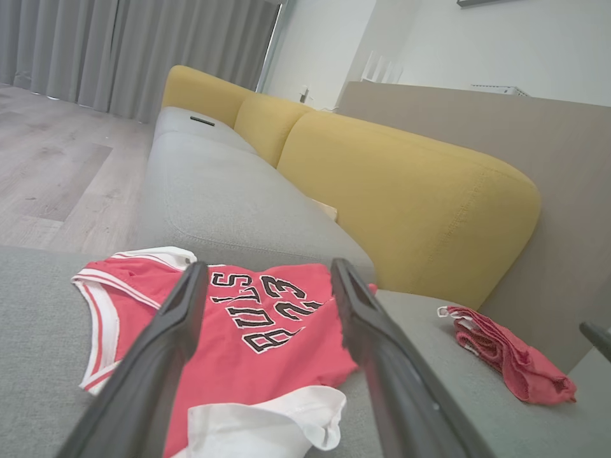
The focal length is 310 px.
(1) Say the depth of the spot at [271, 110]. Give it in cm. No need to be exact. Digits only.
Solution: 194
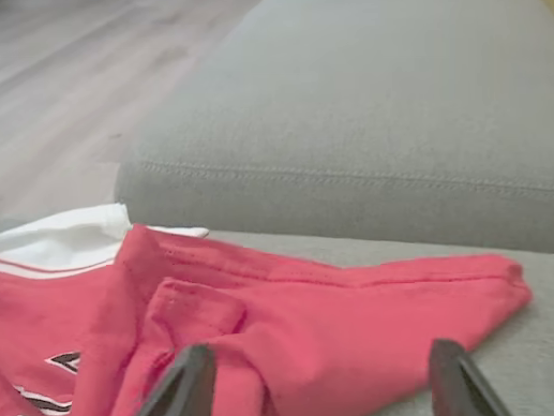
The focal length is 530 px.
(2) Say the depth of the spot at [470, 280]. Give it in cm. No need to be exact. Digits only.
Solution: 27
